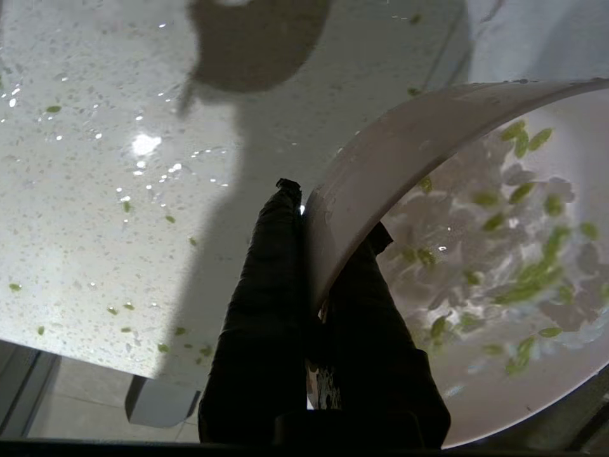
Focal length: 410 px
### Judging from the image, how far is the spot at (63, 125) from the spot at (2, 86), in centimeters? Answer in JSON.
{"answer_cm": 4.0}

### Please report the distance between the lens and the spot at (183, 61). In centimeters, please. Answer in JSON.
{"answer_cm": 26.7}

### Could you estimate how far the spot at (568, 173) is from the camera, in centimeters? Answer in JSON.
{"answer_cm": 15.0}

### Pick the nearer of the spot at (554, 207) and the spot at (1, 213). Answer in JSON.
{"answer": "spot at (554, 207)"}

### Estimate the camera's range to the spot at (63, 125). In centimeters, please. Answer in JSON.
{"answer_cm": 25.8}

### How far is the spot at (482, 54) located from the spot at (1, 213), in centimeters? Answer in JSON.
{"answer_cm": 36.7}

